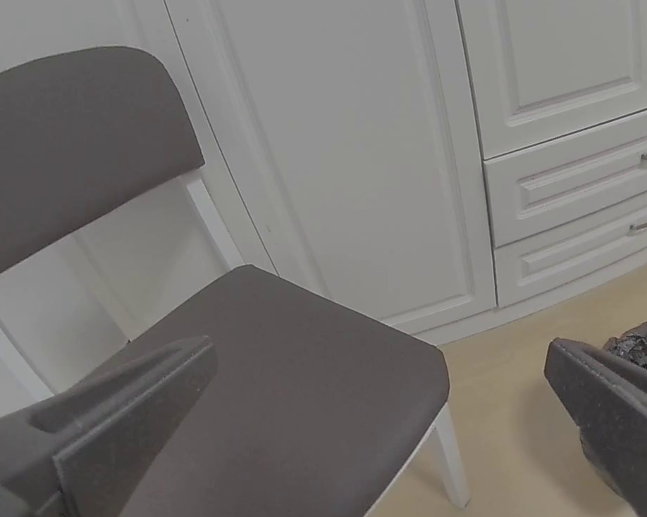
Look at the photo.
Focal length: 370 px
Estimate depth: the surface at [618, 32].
Estimated at 40.8 cm.
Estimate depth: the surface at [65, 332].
Estimated at 83.0 cm.
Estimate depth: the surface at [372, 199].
Estimated at 59.6 cm.
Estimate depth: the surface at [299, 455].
Estimated at 29.9 cm.
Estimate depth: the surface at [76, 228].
Estimated at 41.7 cm.
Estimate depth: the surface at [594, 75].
Estimated at 45.7 cm.
